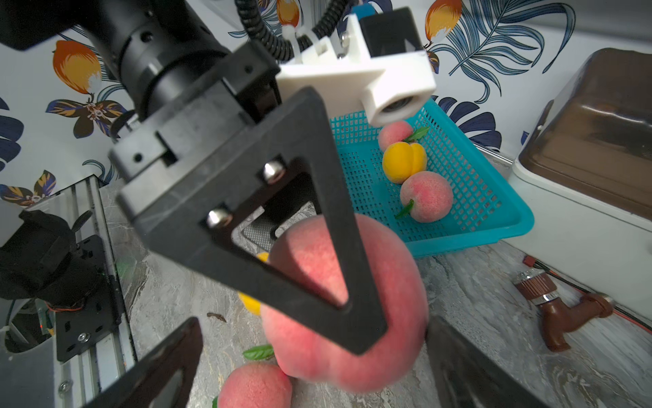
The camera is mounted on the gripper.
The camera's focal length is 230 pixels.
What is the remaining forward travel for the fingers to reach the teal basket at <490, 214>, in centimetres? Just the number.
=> 22.1
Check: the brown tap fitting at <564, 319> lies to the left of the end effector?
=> no
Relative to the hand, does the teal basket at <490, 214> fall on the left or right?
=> right
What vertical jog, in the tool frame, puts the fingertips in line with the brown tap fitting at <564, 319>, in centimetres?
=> 16.1 down
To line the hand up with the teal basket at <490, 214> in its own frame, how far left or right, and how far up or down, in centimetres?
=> 24.6 right, then 7.5 down
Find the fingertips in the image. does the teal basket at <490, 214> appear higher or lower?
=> higher
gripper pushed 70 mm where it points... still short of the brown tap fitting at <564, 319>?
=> yes
